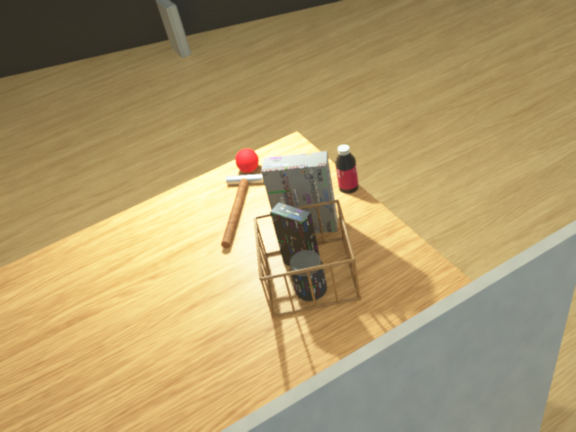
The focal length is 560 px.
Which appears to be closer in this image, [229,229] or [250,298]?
[250,298]

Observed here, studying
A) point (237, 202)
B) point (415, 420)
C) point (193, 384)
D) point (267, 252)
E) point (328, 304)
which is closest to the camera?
point (415, 420)

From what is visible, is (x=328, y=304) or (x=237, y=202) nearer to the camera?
(x=328, y=304)

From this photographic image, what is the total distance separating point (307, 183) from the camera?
132.5 centimetres

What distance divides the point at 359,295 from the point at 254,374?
0.287 metres

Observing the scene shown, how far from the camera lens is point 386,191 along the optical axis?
8.629ft

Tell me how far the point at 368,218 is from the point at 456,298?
65.2cm

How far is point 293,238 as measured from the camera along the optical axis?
1.275 meters

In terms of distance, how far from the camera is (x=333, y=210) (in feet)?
4.517

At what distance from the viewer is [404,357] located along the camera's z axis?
80.2 centimetres

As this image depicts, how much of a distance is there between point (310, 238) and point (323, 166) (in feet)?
0.555

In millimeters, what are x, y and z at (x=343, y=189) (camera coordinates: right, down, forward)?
(151, -72, 1525)

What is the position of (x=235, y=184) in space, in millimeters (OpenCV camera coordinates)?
(-154, -94, 1640)

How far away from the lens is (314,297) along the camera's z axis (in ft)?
4.029

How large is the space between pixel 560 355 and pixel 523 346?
3.368ft

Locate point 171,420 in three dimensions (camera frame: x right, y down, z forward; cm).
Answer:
(-23.1, 40.7, 111.1)

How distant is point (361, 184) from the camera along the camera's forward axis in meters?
2.702

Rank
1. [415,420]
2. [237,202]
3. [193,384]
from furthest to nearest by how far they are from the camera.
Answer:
[237,202] → [193,384] → [415,420]

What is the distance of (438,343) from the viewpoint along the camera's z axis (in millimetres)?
828

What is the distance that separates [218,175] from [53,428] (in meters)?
0.835

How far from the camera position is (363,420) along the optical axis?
84.3 cm

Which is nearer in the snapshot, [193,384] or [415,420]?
[415,420]

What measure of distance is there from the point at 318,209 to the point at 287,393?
643mm
